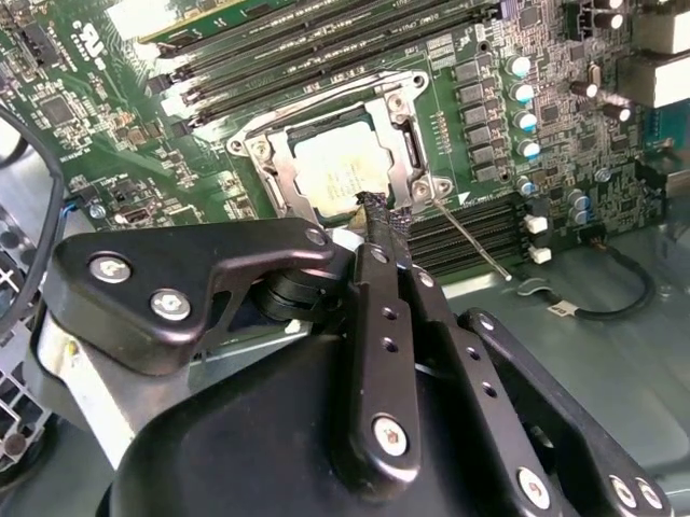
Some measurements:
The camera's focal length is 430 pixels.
Relative to the camera, the cover at (277,179) sits at a depth of 0.217 m.
In the depth comparison of pixel (438,74) and pixel (406,428), the closer one is pixel (406,428).
Pixel (652,123) is at a depth of 0.206 m.
The range from the camera to pixel (511,418) is 0.078 m.
The distance from pixel (406,428) to the cover at (277,179) is 0.171 m.
As far as I can tell, pixel (410,288) is 0.119 m from the camera.
The distance between the lens and pixel (180,329) is 0.068 m.
From the lens, pixel (134,243) is about 0.079 m away.
